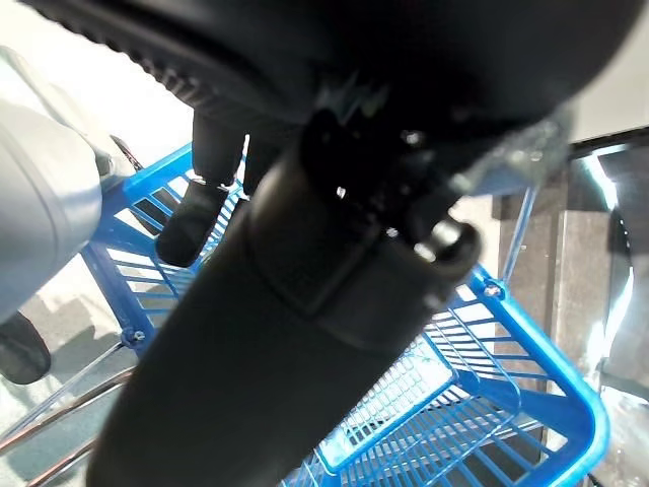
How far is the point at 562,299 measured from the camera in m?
0.616

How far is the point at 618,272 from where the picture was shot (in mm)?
668

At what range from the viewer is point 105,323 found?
1.493 ft

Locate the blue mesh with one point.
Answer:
(486, 406)

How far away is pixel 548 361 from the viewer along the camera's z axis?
22.1 cm

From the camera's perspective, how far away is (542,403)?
25.0 cm

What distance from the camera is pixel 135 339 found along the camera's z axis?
0.209 metres

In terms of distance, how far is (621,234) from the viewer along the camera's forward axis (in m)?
0.659
